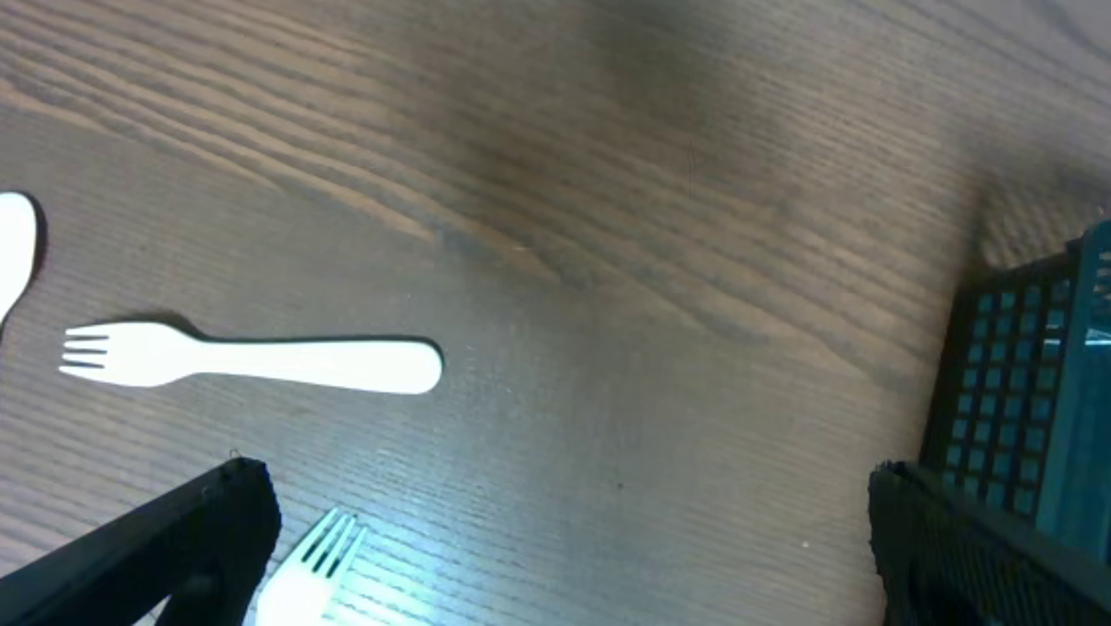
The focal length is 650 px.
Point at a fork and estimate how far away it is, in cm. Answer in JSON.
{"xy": [139, 355], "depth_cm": 27.5}
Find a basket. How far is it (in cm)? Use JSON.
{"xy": [1060, 426], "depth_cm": 23.9}
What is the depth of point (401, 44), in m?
0.311
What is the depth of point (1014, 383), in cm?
26.7
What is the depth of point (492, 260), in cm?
30.2
